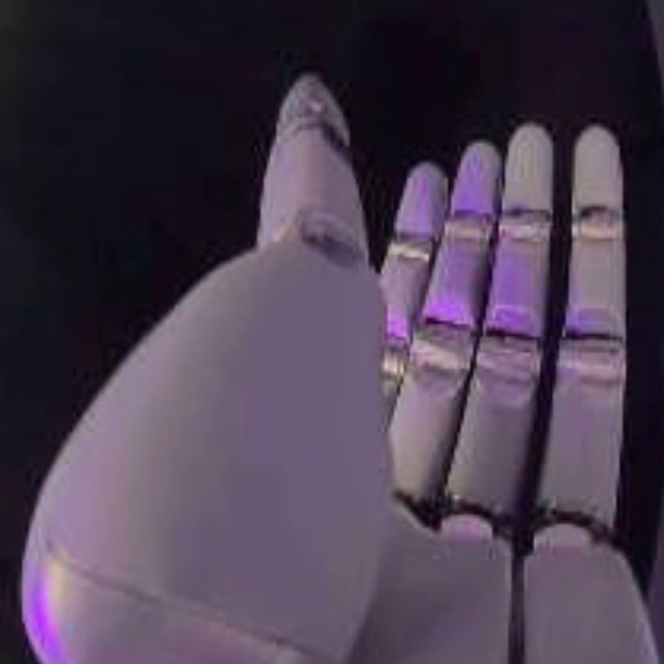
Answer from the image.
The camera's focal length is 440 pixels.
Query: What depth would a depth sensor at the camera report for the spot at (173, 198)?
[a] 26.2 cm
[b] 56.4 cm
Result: b
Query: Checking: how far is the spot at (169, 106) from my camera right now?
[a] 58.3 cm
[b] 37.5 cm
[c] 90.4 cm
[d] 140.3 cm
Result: a
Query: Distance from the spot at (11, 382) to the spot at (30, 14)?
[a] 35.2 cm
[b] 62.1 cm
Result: b
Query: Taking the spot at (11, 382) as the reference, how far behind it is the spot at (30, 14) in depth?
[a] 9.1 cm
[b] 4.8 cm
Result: a
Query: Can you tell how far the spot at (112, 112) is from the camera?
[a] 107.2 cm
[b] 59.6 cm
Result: b
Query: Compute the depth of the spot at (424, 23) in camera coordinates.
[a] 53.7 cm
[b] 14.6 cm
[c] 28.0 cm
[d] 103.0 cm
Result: a
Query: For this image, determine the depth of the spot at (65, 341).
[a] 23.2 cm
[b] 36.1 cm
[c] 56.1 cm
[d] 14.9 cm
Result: c
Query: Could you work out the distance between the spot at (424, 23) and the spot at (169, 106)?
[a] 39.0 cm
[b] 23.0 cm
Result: a
